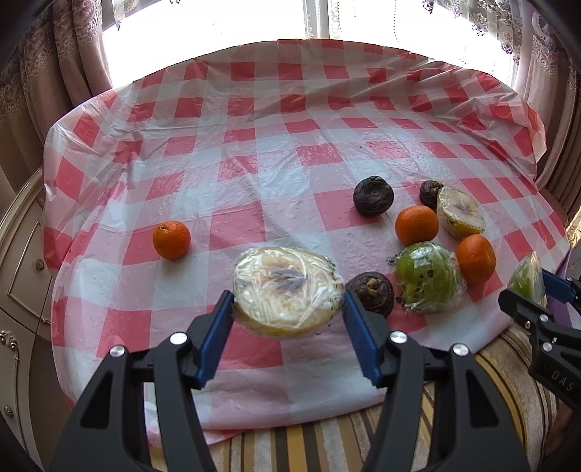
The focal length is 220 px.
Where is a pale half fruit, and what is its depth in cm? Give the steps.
Location: (287, 291)
Endpoints: (234, 292), (343, 292)
Size in pixels = 343 - 234 = 109 px
Real size ≈ 5.8 cm
Distance = focal length * real size / size in pixels = 220 * 5.8 / 109 = 11.7 cm
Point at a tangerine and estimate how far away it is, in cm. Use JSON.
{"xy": [475, 253], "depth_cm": 13.5}
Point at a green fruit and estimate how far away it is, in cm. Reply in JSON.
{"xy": [432, 284], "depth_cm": 13.1}
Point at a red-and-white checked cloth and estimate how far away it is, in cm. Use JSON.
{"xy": [251, 145], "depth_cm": 32.8}
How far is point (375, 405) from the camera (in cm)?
11.1
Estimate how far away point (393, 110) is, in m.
0.422
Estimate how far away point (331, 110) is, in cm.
41.2
